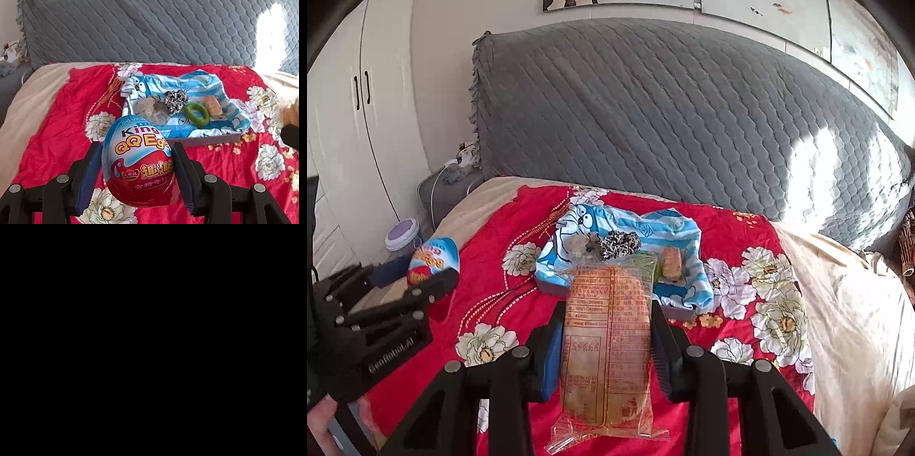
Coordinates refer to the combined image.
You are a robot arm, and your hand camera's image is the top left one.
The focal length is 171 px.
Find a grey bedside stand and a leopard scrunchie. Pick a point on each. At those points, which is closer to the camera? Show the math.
Grey bedside stand: at (1, 84), depth ≈ 70.1 cm
Leopard scrunchie: at (175, 99), depth ≈ 48.5 cm
Comparison: 48.5 < 70.1
Closer: leopard scrunchie
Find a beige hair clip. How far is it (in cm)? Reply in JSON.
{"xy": [152, 105], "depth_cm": 45.6}
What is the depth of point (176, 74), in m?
0.636
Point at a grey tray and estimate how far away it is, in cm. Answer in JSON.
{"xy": [210, 140], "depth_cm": 39.1}
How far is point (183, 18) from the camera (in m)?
0.658
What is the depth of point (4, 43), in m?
0.880
